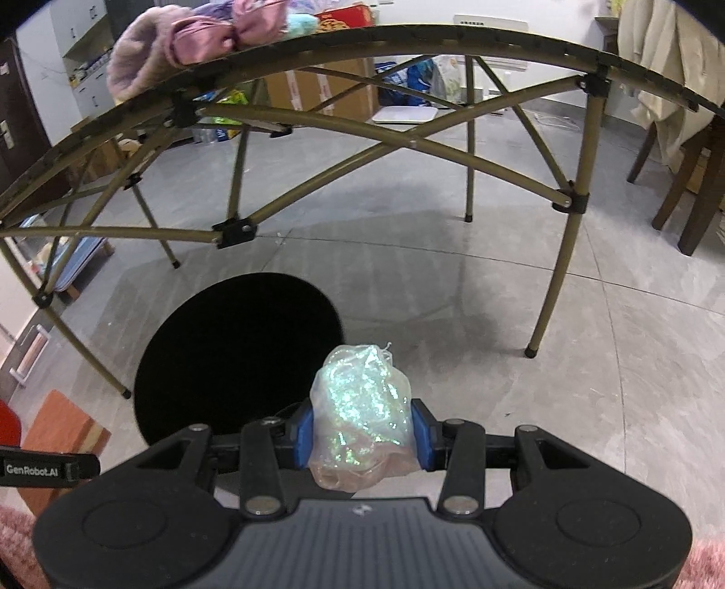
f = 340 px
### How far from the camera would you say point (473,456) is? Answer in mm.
75 millimeters

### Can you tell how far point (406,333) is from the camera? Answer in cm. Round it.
63 centimeters

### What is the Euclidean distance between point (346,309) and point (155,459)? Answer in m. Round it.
0.62 meters

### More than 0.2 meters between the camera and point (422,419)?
no

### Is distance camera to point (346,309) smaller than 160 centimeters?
yes

